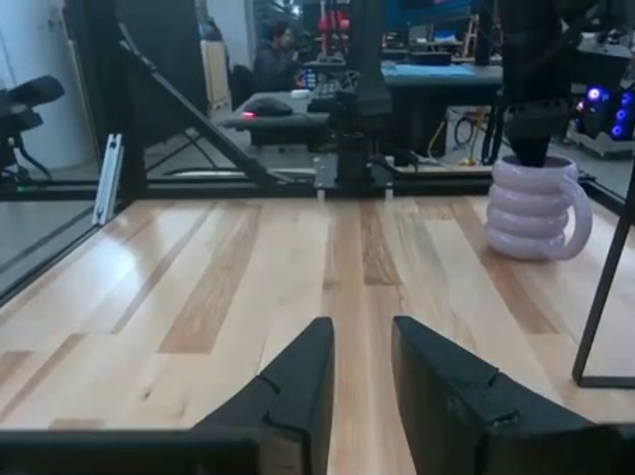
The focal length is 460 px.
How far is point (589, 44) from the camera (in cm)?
42.7
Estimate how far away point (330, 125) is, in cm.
69.9
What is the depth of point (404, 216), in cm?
64.4
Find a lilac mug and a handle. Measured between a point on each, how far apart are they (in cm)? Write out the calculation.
Lilac mug: pixel (533, 195), depth ≈ 47.1 cm
Handle: pixel (564, 252), depth ≈ 46.4 cm
Gap in the image plane ≈ 6.6 cm
Depth gap = 47.1 - 46.4 = 0.7 cm
Distance = √(gap in the image plane² + depth gap²) = √(6.6² + 0.7²) = 6.6 cm
